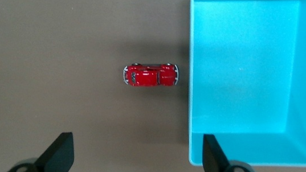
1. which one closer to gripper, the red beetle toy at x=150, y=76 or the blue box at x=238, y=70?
The red beetle toy.
